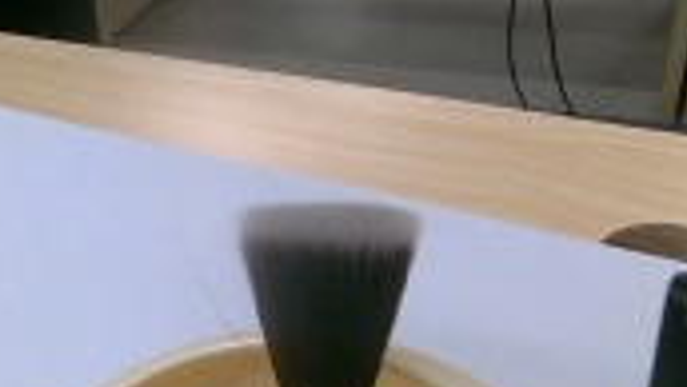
Query: What's the camera's distance to pixel (529, 153)? Use centimetres.
Result: around 39.2 cm
Query: Where in the image can you see the flat-topped bristle brush?
Result: (325, 373)
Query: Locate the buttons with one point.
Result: not in frame
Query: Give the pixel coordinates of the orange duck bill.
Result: no orange duck bill in this image
